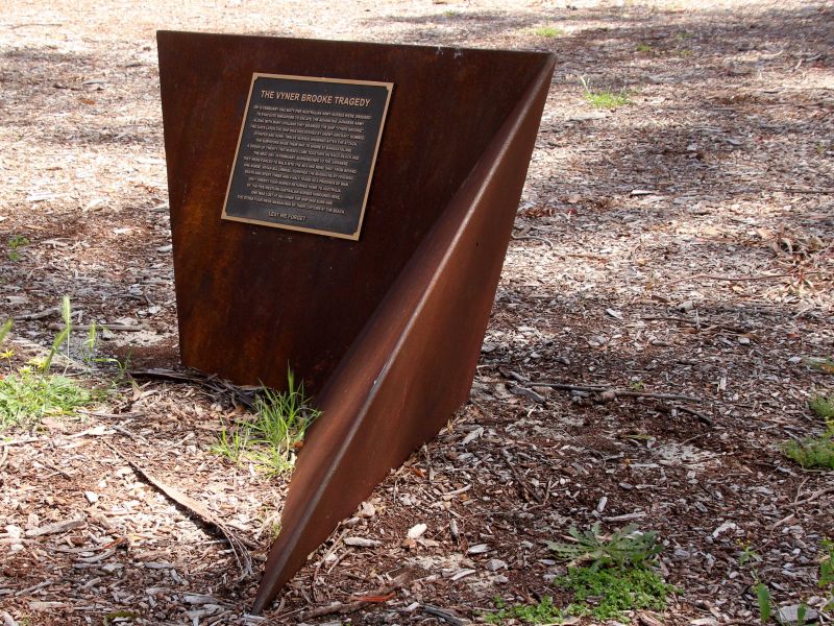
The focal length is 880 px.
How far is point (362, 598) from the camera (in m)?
2.32
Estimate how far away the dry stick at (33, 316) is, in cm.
398.2
